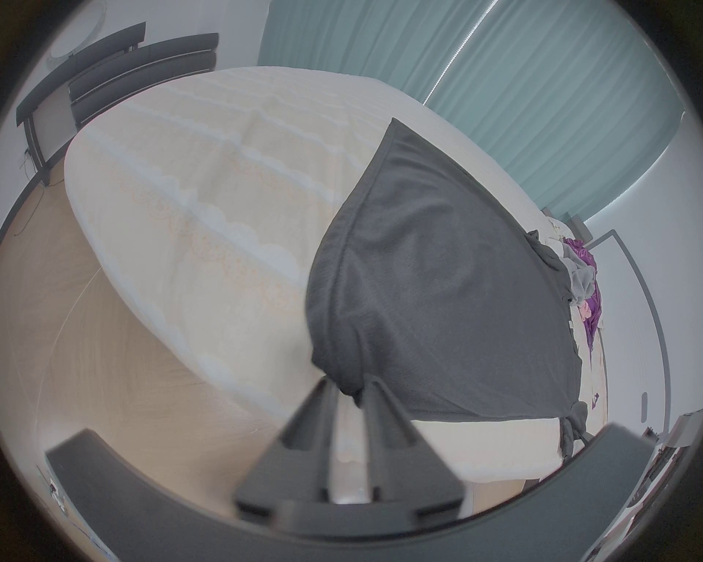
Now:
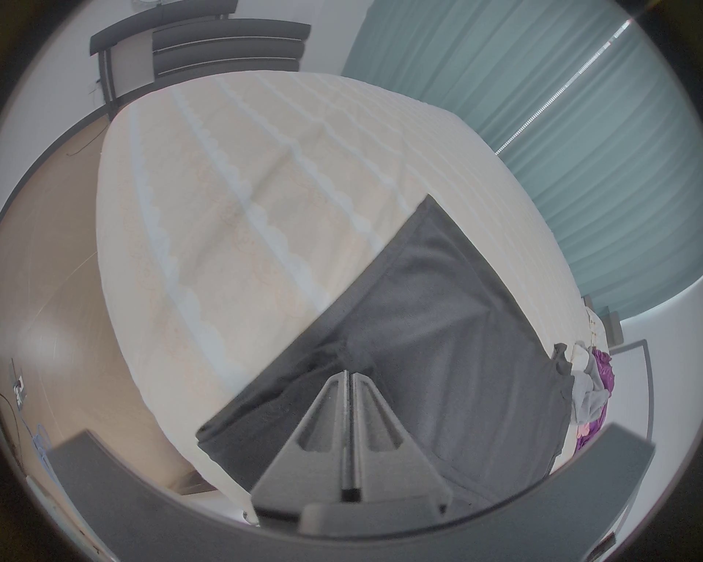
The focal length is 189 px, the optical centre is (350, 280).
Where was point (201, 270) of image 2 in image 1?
[217, 190]
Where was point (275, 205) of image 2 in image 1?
[264, 144]
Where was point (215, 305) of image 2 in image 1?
[238, 209]
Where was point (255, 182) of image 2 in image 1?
[240, 134]
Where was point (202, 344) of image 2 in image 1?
[234, 240]
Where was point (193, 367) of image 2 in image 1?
[229, 262]
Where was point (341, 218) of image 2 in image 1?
[318, 146]
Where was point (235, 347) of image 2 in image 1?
[267, 234]
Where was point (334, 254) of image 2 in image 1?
[323, 166]
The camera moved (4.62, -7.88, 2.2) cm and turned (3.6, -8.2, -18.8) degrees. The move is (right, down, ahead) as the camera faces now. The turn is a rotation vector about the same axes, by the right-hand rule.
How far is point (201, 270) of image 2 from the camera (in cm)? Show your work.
In image 1: (217, 190)
Lens distortion: too large to triangulate
Depth by eye ~ 10.9 cm
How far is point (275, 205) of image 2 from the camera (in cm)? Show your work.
In image 1: (264, 144)
Lens distortion: too large to triangulate
Depth by eye ~ 14.7 cm
